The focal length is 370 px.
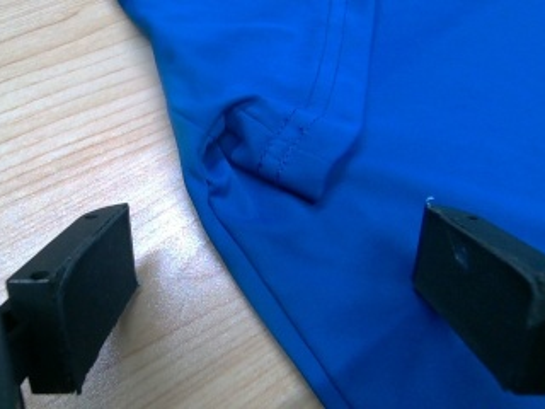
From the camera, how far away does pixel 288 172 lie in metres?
0.115

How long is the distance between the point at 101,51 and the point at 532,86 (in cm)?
16.8

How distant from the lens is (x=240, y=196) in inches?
4.50

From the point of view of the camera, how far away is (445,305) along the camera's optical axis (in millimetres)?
83

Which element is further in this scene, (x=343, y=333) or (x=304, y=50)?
(x=304, y=50)

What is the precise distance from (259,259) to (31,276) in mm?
59

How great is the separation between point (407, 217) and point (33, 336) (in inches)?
3.96

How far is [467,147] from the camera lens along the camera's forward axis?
132 millimetres

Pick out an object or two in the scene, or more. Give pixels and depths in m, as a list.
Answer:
- blue cloth [431,103]: 0.142 m

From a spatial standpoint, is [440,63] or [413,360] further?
[440,63]

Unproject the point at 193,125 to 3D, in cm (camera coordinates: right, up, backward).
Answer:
(-2.6, 2.6, -12.0)

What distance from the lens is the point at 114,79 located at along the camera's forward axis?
135 millimetres

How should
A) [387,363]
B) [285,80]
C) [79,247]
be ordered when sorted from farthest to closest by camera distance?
[285,80] → [387,363] → [79,247]

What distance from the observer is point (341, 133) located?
0.391ft

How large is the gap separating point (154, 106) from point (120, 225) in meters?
0.064

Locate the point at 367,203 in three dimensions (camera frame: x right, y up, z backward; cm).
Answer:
(2.9, 0.0, -11.7)

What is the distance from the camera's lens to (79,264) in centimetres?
6.5

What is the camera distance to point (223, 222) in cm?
10.9
